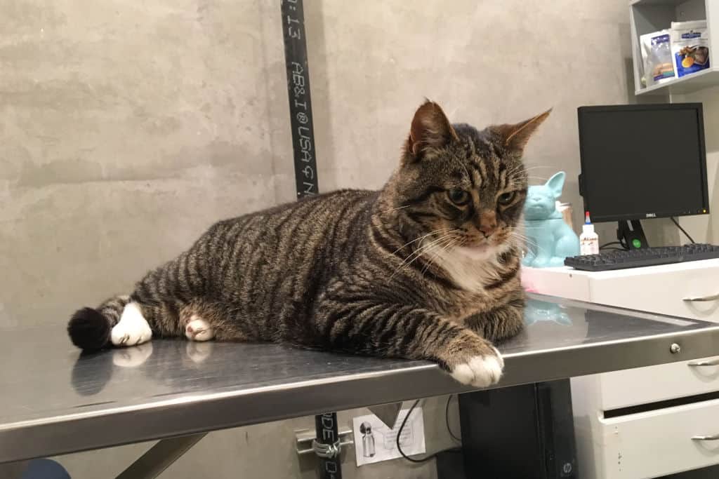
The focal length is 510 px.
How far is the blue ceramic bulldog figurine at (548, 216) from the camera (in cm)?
178.8
